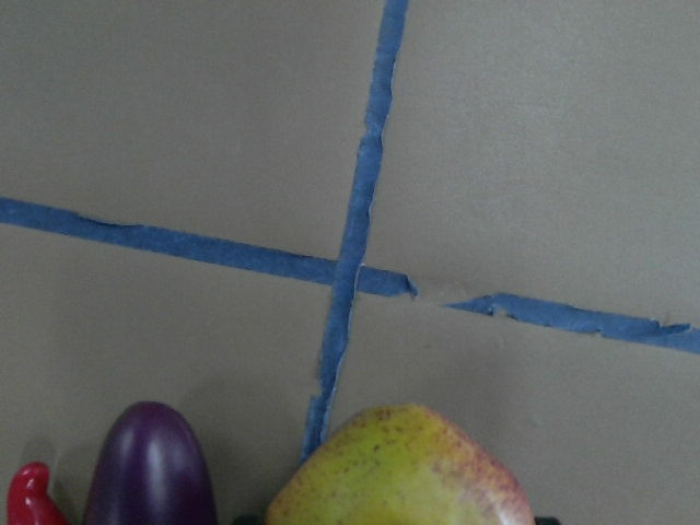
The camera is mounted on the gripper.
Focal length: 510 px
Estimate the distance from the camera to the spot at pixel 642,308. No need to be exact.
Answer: 198 mm.
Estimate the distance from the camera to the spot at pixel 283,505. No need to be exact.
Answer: 134 mm.
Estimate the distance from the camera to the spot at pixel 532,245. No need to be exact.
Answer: 201 mm.
